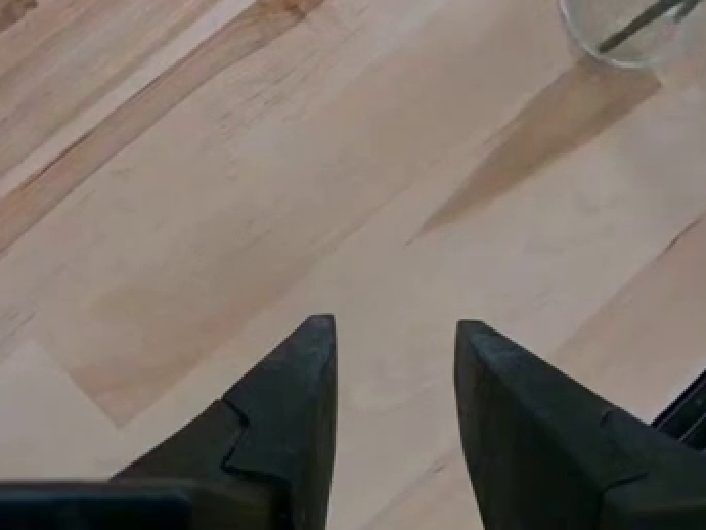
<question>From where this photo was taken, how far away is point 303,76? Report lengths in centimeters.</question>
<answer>About 24.3 cm from the camera.</answer>
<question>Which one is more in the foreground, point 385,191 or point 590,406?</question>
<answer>It looks like point 590,406 is nearer.</answer>
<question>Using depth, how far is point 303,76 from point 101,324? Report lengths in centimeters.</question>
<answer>~11.6 cm</answer>
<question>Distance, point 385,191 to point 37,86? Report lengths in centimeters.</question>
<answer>Somewhere around 13.0 cm.</answer>
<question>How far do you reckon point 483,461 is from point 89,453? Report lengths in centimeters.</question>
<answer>roughly 18.7 cm</answer>
